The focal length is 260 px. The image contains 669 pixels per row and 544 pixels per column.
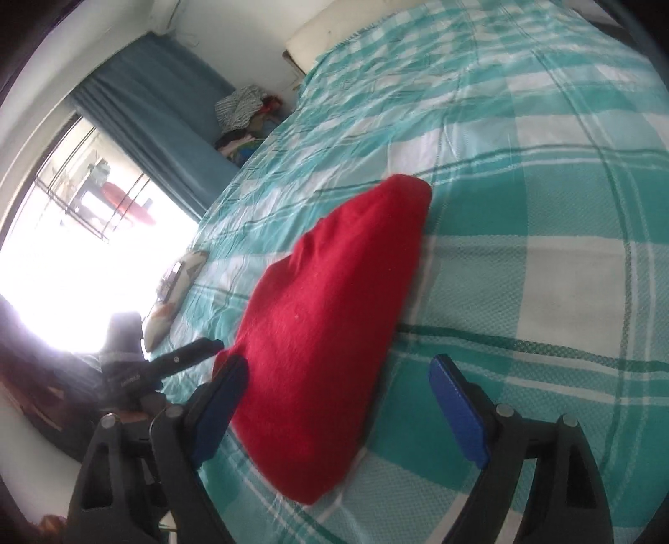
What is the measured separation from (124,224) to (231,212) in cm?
239.2

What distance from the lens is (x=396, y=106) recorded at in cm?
40.0

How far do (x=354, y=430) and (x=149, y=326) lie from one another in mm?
786

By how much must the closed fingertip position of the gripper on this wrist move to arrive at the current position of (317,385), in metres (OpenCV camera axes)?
(-0.014, 0.024, 0.021)

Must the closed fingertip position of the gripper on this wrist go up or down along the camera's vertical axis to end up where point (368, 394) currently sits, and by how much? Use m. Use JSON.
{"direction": "down", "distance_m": 0.030}

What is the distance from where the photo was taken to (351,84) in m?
0.83

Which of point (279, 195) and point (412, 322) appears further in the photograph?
point (279, 195)

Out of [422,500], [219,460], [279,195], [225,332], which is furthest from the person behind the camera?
[279,195]

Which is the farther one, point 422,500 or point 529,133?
point 529,133

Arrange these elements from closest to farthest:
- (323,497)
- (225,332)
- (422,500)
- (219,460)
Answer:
1. (422,500)
2. (323,497)
3. (219,460)
4. (225,332)

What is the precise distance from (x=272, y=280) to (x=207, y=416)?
0.20m

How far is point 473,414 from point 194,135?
2313 millimetres

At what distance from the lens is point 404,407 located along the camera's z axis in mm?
138

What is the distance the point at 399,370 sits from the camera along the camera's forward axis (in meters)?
0.15

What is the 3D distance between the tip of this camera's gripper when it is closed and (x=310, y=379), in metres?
0.04

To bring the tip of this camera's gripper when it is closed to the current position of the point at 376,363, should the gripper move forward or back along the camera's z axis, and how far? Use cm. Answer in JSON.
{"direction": "forward", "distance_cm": 2.6}

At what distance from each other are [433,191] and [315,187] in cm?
22.2

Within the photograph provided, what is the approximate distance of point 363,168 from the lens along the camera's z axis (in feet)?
1.05

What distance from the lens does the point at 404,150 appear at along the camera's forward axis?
28.5cm

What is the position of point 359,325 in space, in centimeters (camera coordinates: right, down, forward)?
(1.4, 2.4, 16.1)

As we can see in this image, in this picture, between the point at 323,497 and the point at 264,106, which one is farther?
the point at 264,106

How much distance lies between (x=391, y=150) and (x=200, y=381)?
427mm

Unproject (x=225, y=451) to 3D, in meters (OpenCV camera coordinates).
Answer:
(-0.125, 0.182, 0.222)

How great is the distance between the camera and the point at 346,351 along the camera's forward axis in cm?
15.6

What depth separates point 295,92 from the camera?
1.71 meters

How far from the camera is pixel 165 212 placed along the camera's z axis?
230.2 cm

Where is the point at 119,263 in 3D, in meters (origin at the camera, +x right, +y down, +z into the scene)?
(-2.337, -0.259, 2.003)
